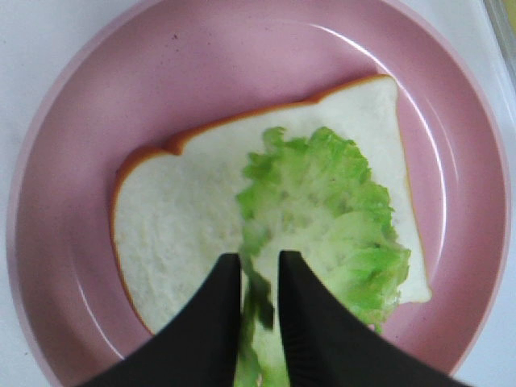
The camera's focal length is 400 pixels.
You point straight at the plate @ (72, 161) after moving 70 mm left and 23 mm up.
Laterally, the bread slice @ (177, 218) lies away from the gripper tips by 30 mm left.
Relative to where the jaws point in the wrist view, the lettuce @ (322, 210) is 2 mm up.
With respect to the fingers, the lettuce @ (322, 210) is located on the right.
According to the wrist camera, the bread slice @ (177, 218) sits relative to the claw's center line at 3 mm up.
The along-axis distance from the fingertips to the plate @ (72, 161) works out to 46 mm.
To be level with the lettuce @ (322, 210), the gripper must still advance 44 mm.
